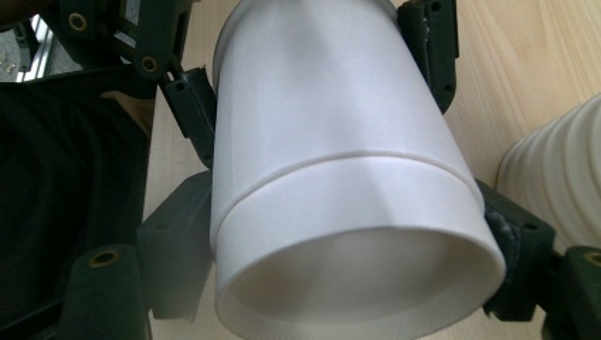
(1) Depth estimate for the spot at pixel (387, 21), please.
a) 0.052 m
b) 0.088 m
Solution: b) 0.088 m
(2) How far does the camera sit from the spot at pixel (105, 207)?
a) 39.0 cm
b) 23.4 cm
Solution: b) 23.4 cm
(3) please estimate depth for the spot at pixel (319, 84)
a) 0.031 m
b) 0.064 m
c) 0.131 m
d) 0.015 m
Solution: b) 0.064 m
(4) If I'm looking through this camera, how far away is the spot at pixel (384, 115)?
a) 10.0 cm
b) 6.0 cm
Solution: b) 6.0 cm
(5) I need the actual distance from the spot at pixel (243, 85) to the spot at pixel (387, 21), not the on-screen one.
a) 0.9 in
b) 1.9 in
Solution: b) 1.9 in
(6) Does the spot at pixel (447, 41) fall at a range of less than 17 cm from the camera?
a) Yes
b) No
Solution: a) Yes
